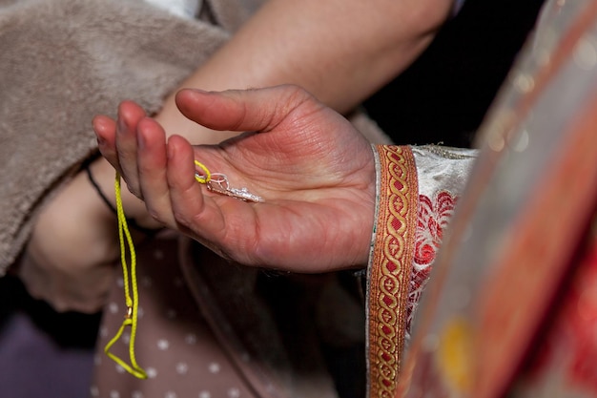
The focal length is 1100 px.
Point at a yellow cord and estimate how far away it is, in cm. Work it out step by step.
Location: (133, 281)
Edge pixels: (119, 363), (195, 160)
Size in pixels = √((195 − 119)² + (363 − 160)²) = 217 px
Real size ≈ 12.6 cm
Depth = focal length × real size / size in pixels = 1100 × 12.6 / 217 = 63.9 cm
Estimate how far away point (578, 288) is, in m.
0.41
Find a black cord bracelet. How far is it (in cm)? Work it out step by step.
Location: (113, 207)
Edge pixels: (84, 167), (150, 236)
Size in pixels = √((150 − 84)² + (236 − 167)²) = 95 px
Real size ≈ 6.3 cm
Depth = focal length × real size / size in pixels = 1100 × 6.3 / 95 = 72.9 cm
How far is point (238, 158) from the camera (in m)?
0.64
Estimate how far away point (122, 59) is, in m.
0.73
